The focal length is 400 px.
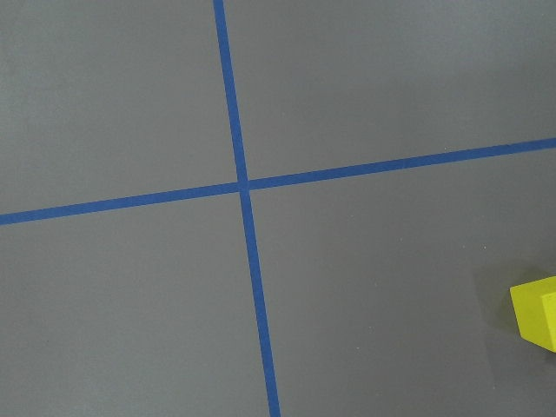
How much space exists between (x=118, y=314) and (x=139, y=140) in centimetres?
17.2

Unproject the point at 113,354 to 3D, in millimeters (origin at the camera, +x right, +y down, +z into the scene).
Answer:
(-159, 140, 389)

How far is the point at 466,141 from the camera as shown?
1.317 feet

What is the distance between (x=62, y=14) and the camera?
1.323 feet

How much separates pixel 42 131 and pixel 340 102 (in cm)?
29.7

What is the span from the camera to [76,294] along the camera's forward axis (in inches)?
15.40

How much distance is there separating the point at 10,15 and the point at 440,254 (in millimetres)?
491

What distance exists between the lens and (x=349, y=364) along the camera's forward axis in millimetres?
391

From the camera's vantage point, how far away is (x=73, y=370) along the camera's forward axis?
15.28 inches

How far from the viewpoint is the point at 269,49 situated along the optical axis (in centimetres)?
40.3

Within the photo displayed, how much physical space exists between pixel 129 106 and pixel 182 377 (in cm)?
27.0

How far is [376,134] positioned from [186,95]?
0.632ft

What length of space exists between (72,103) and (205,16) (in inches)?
6.22

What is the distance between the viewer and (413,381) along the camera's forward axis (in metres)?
0.391

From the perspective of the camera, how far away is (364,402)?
1.278 ft

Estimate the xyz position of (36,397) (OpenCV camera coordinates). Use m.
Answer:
(-0.233, 0.181, 0.387)

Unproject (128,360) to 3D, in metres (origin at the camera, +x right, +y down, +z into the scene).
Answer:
(-0.145, 0.145, 0.389)

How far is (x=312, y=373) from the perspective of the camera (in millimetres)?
390
